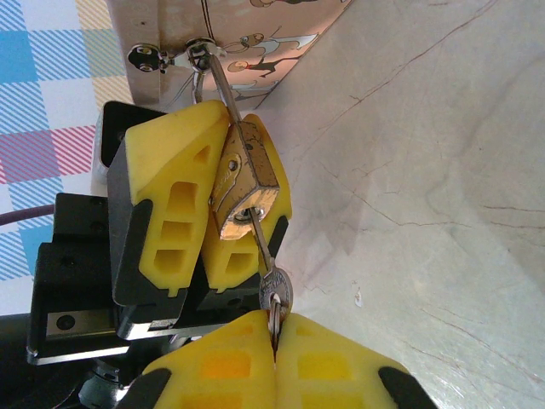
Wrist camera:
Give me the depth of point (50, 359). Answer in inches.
I'd say 4.6 in.
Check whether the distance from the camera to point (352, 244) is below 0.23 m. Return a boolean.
true
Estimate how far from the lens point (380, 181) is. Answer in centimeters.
Estimated at 13.0 cm.
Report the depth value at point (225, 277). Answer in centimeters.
It's roughly 12.4 cm from the lens.
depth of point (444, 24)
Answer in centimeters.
Maybe 9.1 cm.
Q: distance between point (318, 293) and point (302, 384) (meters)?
Approximately 0.151 m.
